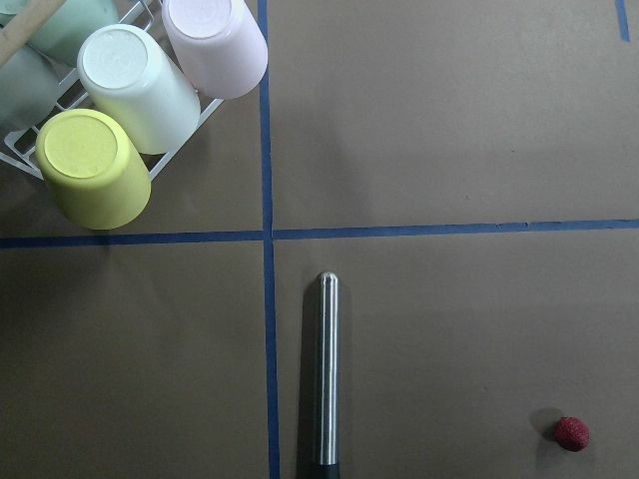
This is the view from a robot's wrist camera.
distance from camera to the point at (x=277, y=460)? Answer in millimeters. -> 432 mm.
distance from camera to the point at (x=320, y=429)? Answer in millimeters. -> 422 mm.
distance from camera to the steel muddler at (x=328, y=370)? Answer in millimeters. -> 429 mm.
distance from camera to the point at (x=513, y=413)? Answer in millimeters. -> 450 mm.
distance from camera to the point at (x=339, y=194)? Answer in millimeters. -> 470 mm.
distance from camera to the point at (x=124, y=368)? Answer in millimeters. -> 435 mm.
